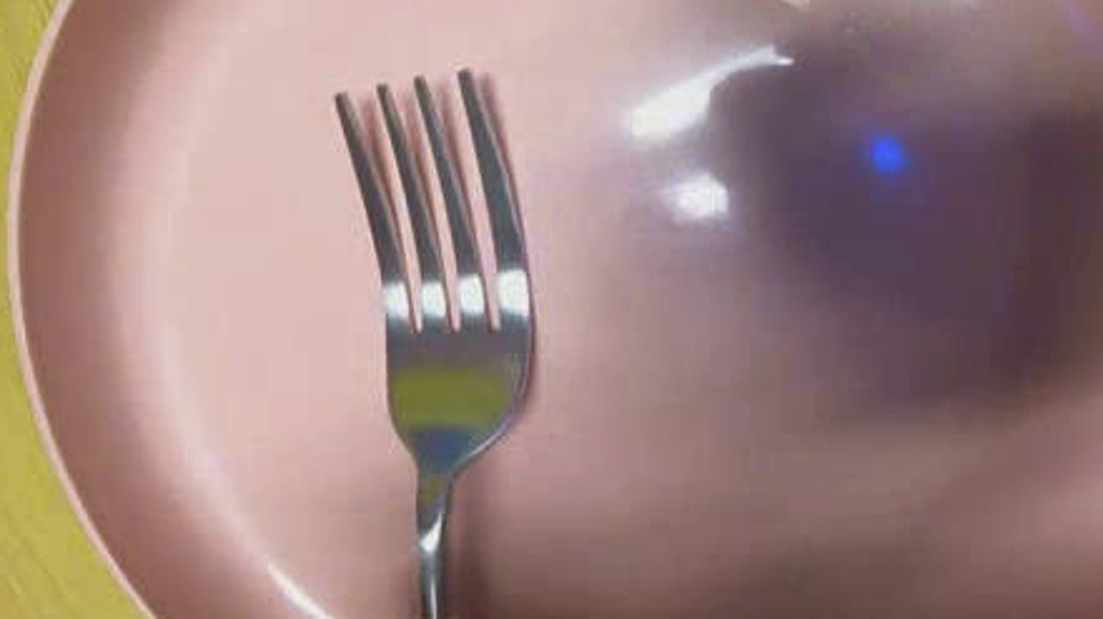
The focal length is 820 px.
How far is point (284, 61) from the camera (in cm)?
12.1
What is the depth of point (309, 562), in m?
0.145
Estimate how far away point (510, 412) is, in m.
0.122
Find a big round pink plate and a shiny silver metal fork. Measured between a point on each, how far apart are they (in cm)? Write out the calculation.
Big round pink plate: at (881, 33), depth ≈ 8.9 cm
Shiny silver metal fork: at (457, 309), depth ≈ 12.2 cm
Difference in the image plane ≈ 6.8 cm
Depth difference = 12.2 - 8.9 = 3.3 cm
Total distance = √(difference in the image plane² + depth difference²) = √(6.8² + 3.3²) = 7.6 cm
